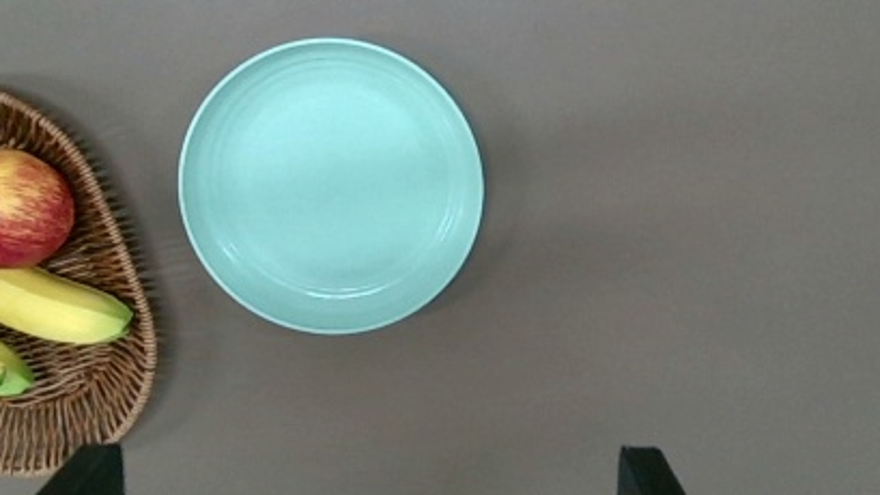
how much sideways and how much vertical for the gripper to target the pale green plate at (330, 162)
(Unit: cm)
5.5 to the left and 1.9 up
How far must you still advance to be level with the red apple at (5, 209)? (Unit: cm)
32.7
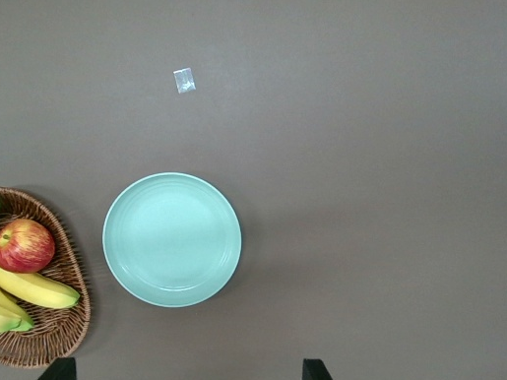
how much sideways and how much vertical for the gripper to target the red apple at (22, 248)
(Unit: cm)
23.9 to the left and 0.0 up
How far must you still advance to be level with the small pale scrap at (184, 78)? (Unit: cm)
38.2
